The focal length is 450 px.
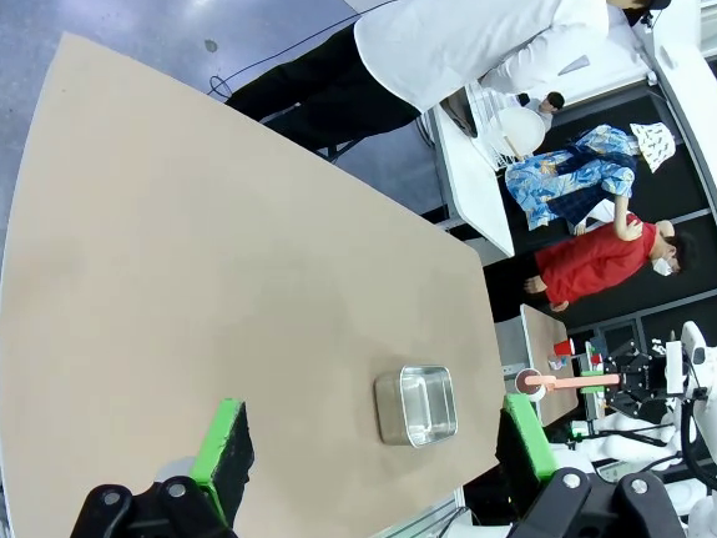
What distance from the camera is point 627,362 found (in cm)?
63.5

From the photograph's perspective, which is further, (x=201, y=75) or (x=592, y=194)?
(x=592, y=194)

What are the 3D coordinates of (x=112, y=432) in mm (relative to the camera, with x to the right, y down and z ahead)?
(-213, 139, 333)

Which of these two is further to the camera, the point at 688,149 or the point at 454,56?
the point at 688,149

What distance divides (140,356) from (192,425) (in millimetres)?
85

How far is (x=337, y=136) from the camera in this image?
1243 mm

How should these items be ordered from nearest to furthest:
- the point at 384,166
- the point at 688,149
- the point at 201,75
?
the point at 201,75, the point at 384,166, the point at 688,149

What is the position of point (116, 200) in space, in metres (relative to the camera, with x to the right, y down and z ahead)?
(-0.239, -0.069, 0.401)

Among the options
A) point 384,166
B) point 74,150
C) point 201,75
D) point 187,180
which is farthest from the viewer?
point 384,166

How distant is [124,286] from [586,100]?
506.0 centimetres

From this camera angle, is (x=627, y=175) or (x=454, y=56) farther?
(x=627, y=175)

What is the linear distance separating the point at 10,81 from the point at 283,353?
1227mm

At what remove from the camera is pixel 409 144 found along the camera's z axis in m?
3.30

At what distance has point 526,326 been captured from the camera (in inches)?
83.19

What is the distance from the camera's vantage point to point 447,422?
2.482 feet

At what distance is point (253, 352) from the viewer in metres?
0.50

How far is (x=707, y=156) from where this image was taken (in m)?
3.52

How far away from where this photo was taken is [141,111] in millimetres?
450

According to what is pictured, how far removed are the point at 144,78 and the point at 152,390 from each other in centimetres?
35.2

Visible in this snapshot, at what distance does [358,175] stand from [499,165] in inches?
31.31

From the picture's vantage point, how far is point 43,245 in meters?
0.33

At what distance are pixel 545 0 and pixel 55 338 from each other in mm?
1083

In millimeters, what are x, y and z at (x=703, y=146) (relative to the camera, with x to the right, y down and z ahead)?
(3500, -1279, 3538)
